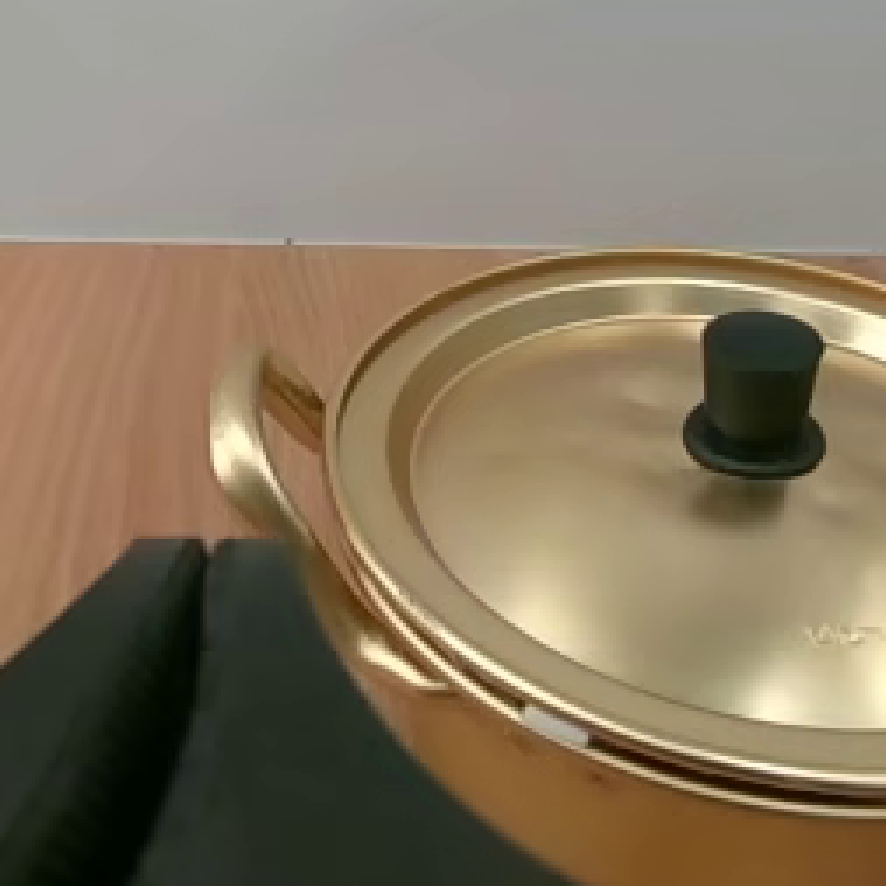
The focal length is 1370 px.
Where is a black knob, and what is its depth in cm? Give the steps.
Pixel: (751, 432)
Endpoints: (754, 313), (754, 478)
Span in the image = 478 - 313 = 165 px
Actual span ≈ 3.2 cm
Depth = focal length × actual span / span in the image = 1370 × 3.2 / 165 = 26.6 cm
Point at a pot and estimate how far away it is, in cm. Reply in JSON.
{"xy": [751, 576], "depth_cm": 24.3}
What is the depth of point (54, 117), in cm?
49.1
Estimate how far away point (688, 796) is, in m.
0.21
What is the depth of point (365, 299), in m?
0.47
